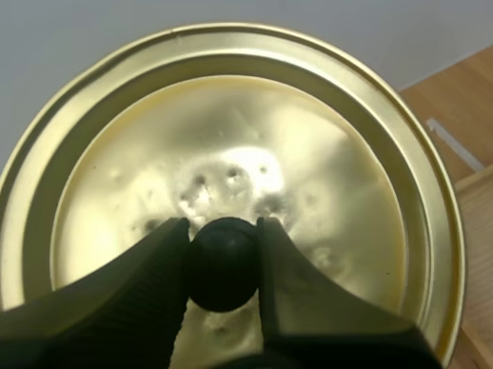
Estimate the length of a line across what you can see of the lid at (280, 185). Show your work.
Physical size ≈ 16.2 cm
Endpoints: (11, 156), (456, 205)
Apparent size = sqrt((456 - 11)^2 + (205 - 156)^2) = 448 px
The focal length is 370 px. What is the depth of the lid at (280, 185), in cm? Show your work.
Depth = focal length * physical size / apparent size = 370 * 16.2 / 448 = 13.4 cm
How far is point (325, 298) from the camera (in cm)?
6.6
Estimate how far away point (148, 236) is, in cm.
10.4
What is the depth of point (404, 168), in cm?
13.9
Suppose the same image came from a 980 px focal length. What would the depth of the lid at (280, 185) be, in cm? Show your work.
Depth = focal length * physical size / apparent size = 980 * 16.2 / 448 = 35.4 cm
